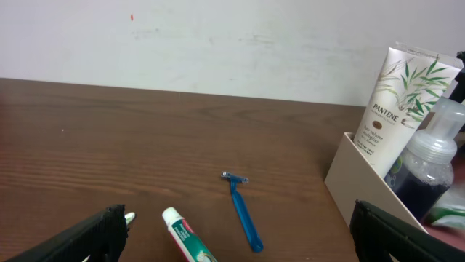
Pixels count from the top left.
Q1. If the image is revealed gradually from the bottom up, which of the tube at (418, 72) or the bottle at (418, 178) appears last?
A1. the tube

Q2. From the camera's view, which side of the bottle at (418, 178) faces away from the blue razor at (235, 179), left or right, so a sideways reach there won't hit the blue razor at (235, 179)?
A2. right

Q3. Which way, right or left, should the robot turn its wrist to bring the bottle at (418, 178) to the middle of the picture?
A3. right

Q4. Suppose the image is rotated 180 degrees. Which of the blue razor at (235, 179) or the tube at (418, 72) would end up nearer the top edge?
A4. the blue razor

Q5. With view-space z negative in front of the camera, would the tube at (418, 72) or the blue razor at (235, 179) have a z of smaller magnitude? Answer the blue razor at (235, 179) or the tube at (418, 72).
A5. the tube

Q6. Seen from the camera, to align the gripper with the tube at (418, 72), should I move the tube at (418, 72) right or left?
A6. left

